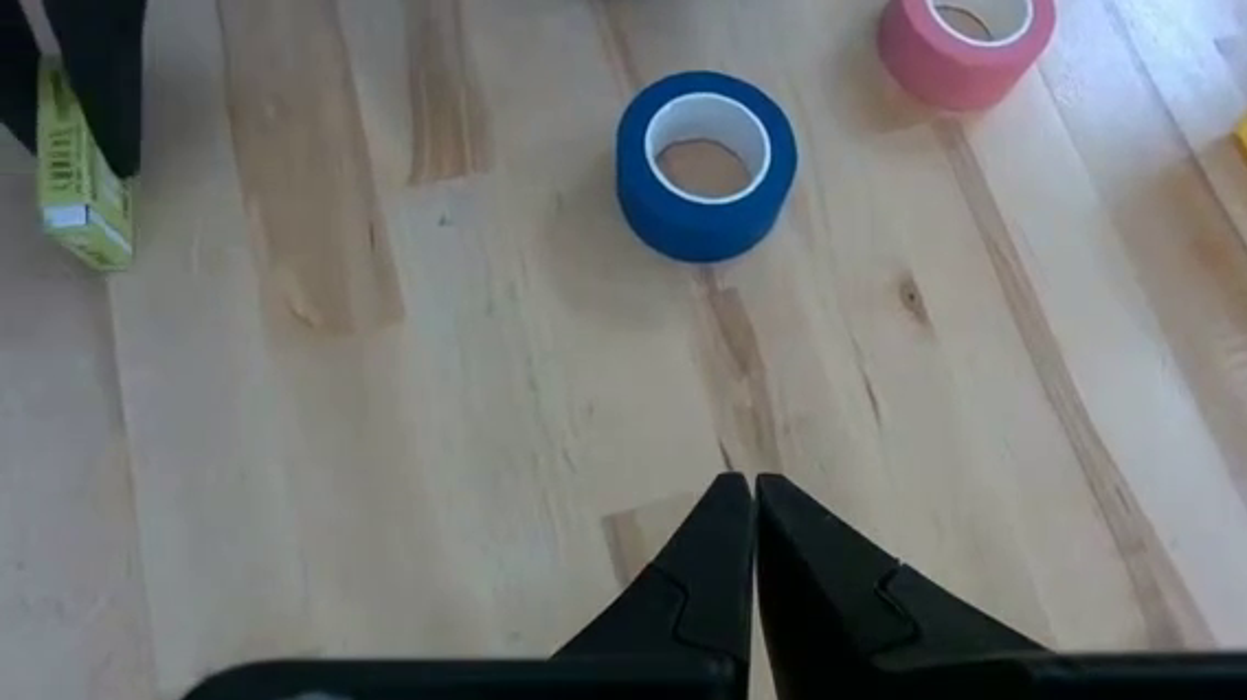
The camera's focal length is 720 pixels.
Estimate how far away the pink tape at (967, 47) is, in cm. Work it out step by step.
Actual size ≈ 5.8 cm
Edge pixels: (881, 57), (1039, 57)
Apparent size = 1039 − 881 = 158 px
Depth = focal length × actual size / apparent size = 720 × 5.8 / 158 = 26.4 cm
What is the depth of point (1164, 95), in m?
0.296
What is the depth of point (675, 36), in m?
0.275
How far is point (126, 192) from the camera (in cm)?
22.9
